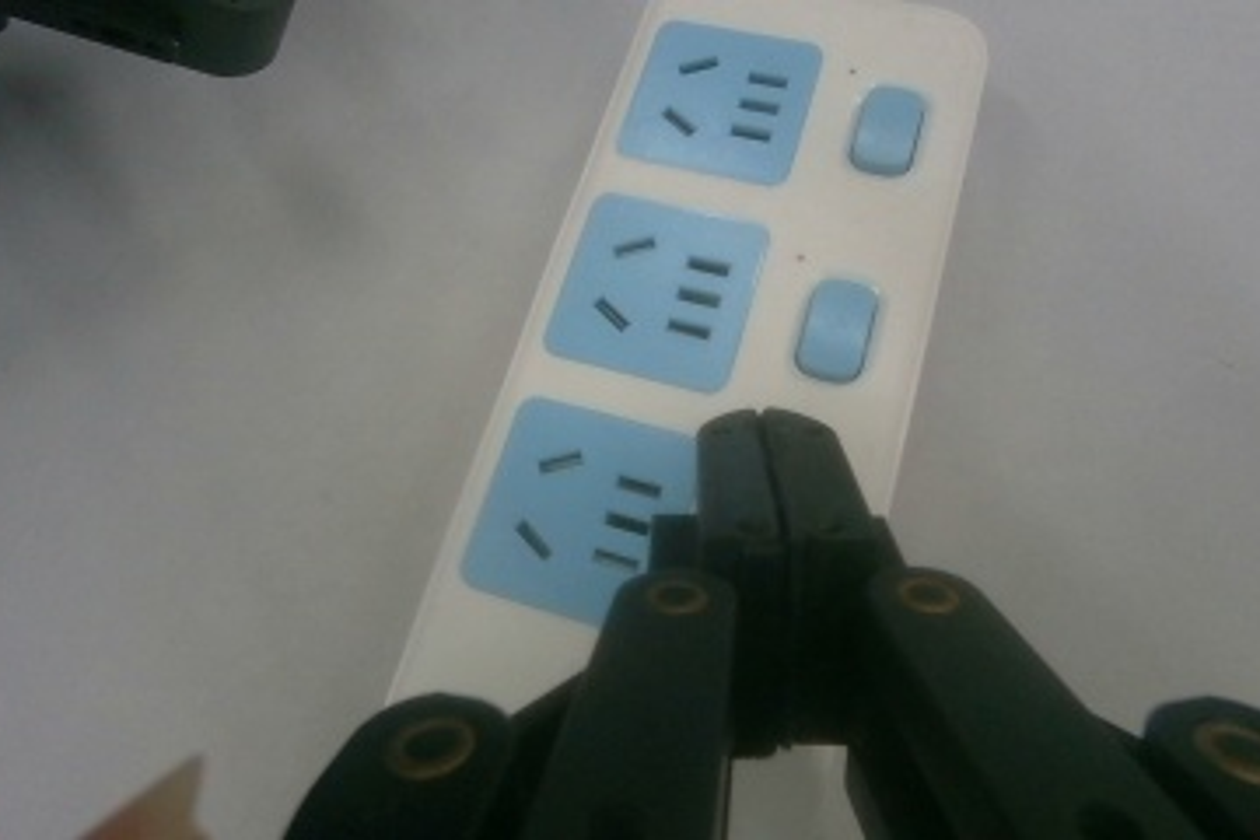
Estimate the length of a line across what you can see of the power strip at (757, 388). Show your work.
Real size ≈ 7.0 cm
Edges: (532, 304), (902, 442)
Apparent size = √((902 − 532)² + (442 − 304)²) = 395 px
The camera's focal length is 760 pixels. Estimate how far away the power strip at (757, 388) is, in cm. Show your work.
Distance = focal length × real size / apparent size = 760 × 7.0 / 395 = 13.5 cm
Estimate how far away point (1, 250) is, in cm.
18.6
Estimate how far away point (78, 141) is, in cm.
19.4
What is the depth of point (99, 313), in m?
0.179
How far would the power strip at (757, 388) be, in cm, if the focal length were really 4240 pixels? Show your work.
Distance = focal length × real size / apparent size = 4240 × 7.0 / 395 = 75.1 cm
